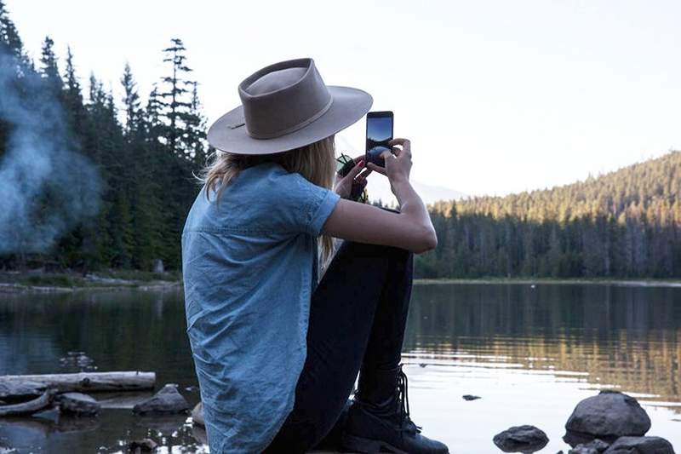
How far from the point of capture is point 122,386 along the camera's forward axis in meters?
11.0

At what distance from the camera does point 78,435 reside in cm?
839

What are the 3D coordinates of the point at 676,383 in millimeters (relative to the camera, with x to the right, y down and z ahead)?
(5221, 2435, 14281)

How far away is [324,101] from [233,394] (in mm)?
1148

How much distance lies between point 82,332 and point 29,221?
27.6 m

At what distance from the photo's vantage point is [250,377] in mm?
3256

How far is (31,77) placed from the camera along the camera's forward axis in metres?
46.8

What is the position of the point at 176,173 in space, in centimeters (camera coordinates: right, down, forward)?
(-1177, -385, 6600)

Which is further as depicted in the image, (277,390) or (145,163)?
(145,163)

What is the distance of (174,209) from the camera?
210ft

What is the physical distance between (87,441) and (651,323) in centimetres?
2491

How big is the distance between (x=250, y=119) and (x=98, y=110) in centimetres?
5889

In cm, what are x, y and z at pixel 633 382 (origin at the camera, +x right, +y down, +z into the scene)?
(454, 241, 1421)

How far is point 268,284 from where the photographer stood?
10.8 ft

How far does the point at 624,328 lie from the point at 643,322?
3.86 meters

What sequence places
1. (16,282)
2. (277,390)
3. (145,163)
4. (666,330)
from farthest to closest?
1. (145,163)
2. (16,282)
3. (666,330)
4. (277,390)

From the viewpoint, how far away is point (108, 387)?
10.9 m

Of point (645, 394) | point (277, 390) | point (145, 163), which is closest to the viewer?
point (277, 390)

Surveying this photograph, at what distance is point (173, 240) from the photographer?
196ft

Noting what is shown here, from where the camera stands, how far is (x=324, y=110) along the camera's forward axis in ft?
11.5

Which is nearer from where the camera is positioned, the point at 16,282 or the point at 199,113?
the point at 16,282

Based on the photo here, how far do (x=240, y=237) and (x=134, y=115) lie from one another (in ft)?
240

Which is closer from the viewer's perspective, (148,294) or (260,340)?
(260,340)
